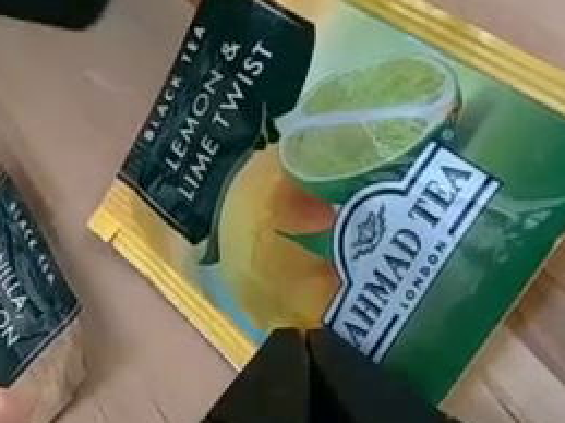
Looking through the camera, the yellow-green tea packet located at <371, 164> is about nine centimetres away.
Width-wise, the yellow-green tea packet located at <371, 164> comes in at five centimetres.
